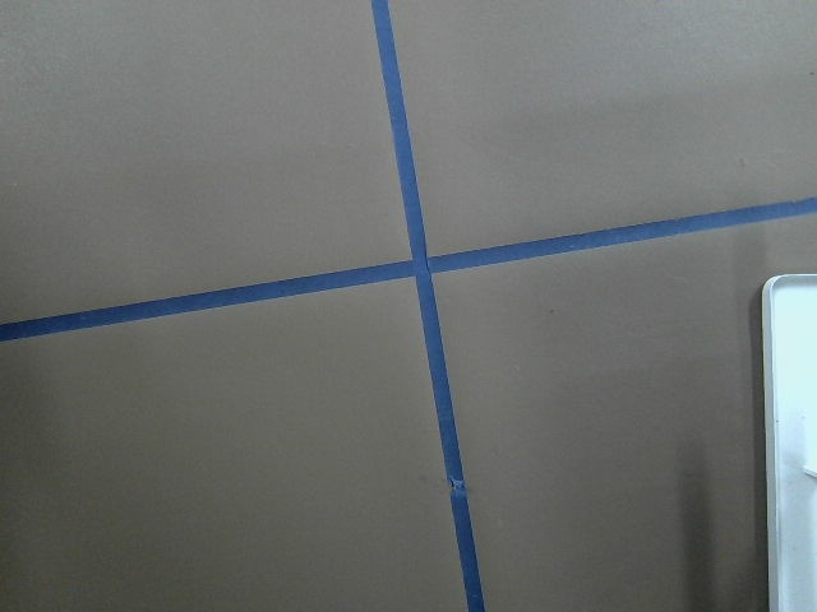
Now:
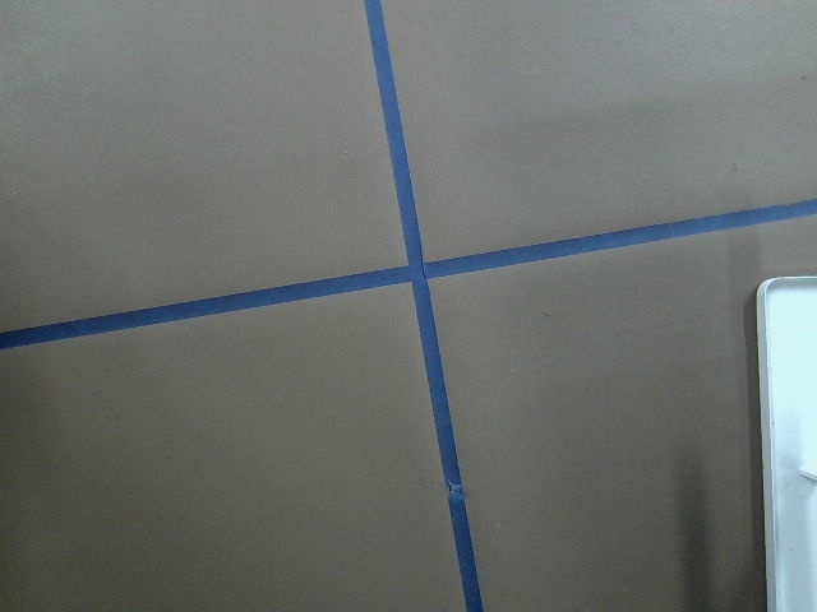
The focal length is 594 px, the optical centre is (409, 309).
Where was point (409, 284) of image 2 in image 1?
[412, 279]
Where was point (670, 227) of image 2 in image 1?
[676, 223]
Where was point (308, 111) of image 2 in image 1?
[312, 103]
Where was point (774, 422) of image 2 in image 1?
[778, 420]
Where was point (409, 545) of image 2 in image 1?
[410, 540]
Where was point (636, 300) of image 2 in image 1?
[641, 296]
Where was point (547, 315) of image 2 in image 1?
[551, 311]
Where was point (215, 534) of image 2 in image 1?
[215, 529]
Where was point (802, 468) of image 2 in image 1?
[805, 466]
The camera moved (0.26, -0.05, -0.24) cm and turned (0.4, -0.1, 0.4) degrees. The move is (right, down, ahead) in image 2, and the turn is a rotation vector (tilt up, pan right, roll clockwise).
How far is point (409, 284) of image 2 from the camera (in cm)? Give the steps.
In image 1: (412, 279)
Lens distortion: small
Corrected for the turn = (412, 279) rotated by (-0.4, 0.1, -0.4) degrees = (413, 283)
Disparity in x = 413 - 409 = 4 px, too small to triangulate
Estimated depth ≈ 36.1 cm
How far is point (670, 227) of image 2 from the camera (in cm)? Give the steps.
In image 1: (676, 223)
Lens distortion: small
Corrected for the turn = (676, 223) rotated by (-0.4, 0.1, -0.4) degrees = (676, 225)
Disparity in x = 676 - 670 = 6 px, too small to triangulate
Estimated depth ≈ 36.6 cm
